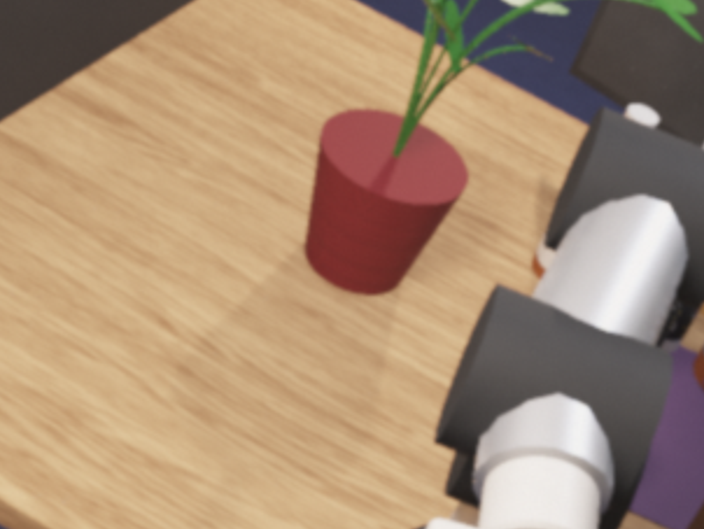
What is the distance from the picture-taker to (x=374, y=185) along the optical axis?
1344mm

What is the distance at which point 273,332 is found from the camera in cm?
135.0

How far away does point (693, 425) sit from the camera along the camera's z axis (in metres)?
1.424

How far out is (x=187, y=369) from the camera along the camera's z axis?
4.203 ft

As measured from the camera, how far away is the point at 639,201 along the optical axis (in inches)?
38.98

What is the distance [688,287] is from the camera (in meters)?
1.016

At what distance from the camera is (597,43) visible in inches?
65.92

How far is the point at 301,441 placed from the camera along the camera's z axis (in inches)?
49.41
